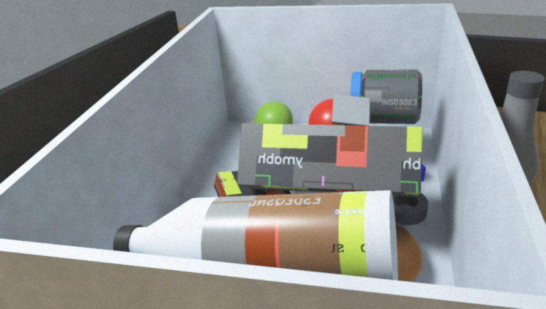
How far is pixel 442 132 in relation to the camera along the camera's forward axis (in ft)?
2.27

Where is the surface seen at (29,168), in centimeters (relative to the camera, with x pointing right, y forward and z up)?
(-20.5, 39.5, -1.2)

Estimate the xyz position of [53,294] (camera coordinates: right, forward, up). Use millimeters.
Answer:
(-151, 322, -97)

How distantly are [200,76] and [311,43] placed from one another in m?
0.20

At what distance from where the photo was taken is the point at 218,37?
32.67 inches

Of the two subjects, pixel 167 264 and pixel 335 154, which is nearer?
pixel 167 264

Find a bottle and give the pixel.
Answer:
(278,232)

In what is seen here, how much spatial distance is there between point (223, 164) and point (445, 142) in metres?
0.35

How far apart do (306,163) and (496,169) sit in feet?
0.70

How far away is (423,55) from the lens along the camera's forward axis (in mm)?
771

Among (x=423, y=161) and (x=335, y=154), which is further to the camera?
(x=423, y=161)

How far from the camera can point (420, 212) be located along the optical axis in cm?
61.5

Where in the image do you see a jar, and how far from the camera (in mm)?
(390,94), 640 mm

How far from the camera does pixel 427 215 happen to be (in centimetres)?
63.8

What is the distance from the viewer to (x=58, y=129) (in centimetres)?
84.5

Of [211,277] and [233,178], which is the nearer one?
[211,277]

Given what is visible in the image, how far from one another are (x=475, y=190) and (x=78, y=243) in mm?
392

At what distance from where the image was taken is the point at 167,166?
0.66 metres

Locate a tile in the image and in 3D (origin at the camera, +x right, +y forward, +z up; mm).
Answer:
[350, 111], at (101, 611, 57)

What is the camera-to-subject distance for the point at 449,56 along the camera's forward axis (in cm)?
66.6

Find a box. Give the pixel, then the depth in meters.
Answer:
(331, 158), 0.532 meters
